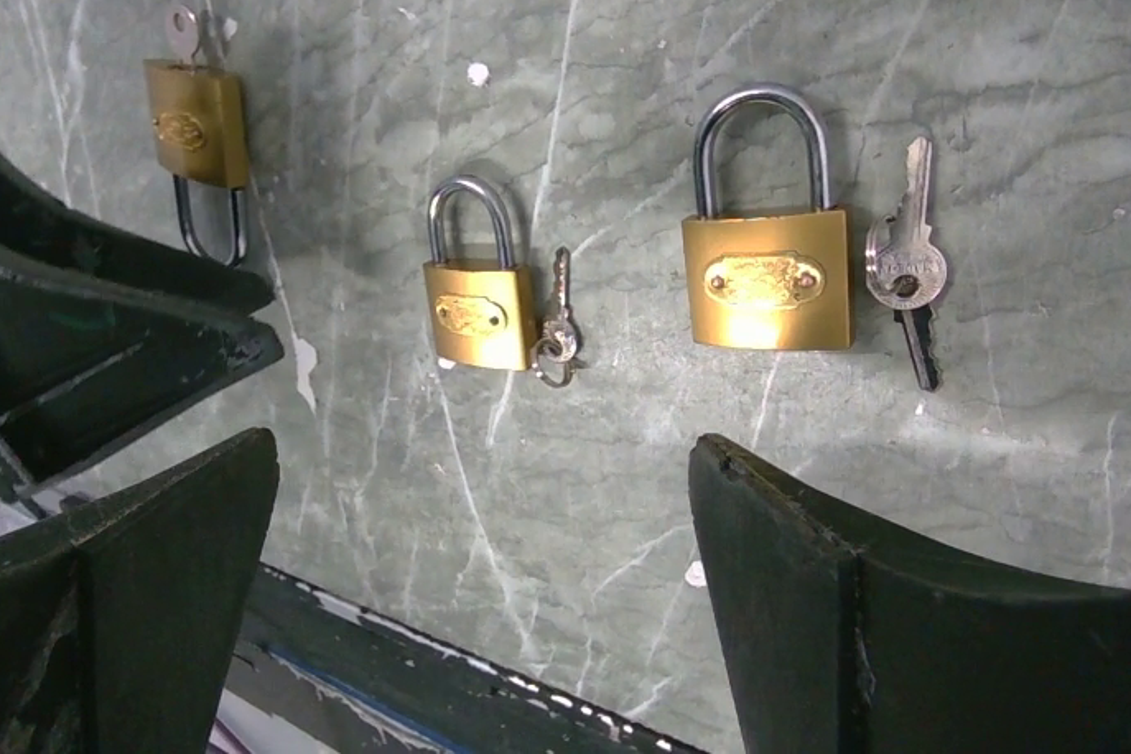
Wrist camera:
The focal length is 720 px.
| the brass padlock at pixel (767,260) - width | 3 centimeters |
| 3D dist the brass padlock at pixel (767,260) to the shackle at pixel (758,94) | 4 centimeters |
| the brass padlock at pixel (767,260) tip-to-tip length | 6 centimeters |
